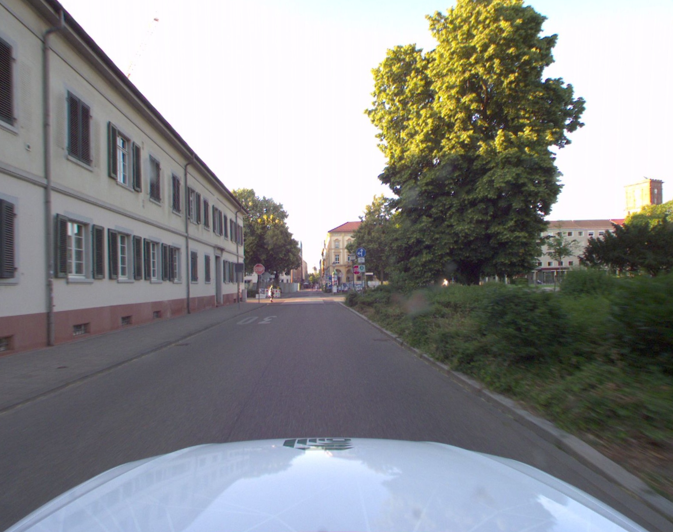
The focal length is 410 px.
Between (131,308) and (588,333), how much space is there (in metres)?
13.9

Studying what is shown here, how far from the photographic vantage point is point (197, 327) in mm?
15450

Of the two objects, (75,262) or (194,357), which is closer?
(194,357)

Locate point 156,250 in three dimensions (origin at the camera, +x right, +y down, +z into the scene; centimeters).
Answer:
(-790, -68, 1763)

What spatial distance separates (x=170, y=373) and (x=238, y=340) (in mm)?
4695

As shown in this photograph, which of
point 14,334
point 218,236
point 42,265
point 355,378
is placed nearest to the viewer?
point 355,378

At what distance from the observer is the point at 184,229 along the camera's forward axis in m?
21.1

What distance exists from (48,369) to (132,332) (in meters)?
5.65

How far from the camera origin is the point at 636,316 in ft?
14.9

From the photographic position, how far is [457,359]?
694 centimetres

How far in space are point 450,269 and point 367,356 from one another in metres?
17.4

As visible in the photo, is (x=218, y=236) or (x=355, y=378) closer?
(x=355, y=378)

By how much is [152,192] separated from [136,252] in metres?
3.19

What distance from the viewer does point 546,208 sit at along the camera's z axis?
25.4m

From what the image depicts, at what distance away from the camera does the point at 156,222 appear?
1732cm

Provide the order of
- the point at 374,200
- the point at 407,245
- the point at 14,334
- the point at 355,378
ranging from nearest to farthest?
the point at 355,378, the point at 14,334, the point at 407,245, the point at 374,200

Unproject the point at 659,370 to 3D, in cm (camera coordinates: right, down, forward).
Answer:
(366, 118, 493)

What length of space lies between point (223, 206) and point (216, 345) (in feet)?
69.1

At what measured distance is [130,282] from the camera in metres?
14.5

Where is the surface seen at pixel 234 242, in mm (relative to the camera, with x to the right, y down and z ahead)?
(-8730, -1964, 34720)

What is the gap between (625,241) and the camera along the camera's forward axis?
98.6ft

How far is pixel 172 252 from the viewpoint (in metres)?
18.9
